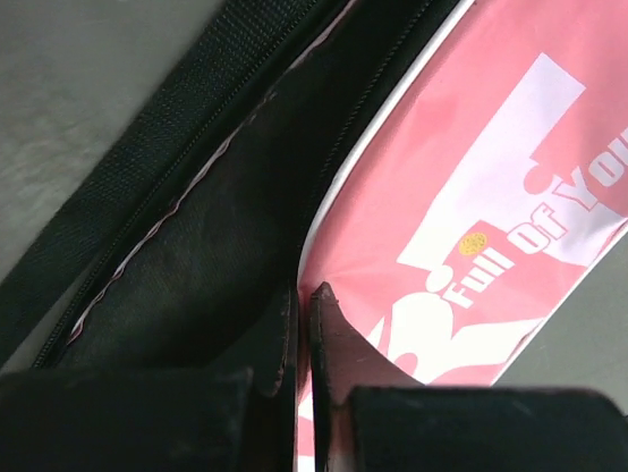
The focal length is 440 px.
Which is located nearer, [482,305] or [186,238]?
[186,238]

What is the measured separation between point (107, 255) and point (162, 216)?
26mm

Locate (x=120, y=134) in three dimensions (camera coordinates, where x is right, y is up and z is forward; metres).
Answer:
(-0.063, 0.033, 0.143)

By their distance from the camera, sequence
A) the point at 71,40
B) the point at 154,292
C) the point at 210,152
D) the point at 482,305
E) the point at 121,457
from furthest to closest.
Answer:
the point at 482,305 > the point at 154,292 > the point at 210,152 > the point at 71,40 > the point at 121,457

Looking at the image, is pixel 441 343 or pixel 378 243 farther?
pixel 441 343

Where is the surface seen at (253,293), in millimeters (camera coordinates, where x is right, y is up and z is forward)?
(-25, -24, 183)

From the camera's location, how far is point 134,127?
0.14 m

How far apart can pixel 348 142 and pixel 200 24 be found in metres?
0.06

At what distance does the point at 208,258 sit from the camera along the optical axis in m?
0.17

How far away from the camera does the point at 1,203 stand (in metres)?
0.14

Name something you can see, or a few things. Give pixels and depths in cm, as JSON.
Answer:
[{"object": "bag", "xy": [502, 191], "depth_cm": 16.5}]

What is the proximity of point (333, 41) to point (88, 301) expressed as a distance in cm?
13.1

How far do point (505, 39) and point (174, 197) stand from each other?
0.12 m

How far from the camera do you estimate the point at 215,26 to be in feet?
0.44

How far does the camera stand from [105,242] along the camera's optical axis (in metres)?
0.16

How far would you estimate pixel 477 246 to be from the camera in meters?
0.18

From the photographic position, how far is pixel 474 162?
156 millimetres

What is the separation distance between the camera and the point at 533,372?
0.869ft
